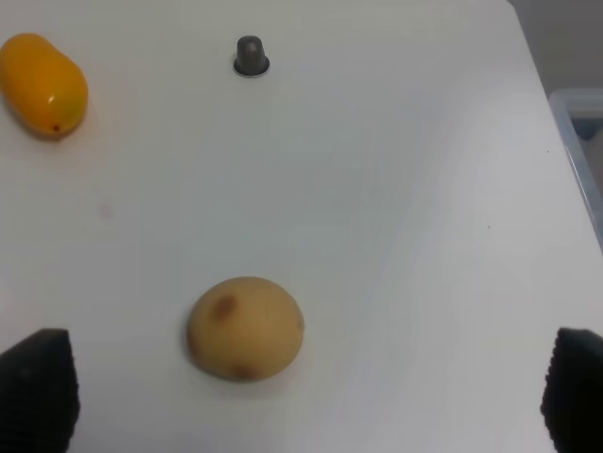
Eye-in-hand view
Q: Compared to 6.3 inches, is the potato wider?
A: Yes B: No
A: B
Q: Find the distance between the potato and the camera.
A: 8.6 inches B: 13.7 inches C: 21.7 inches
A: B
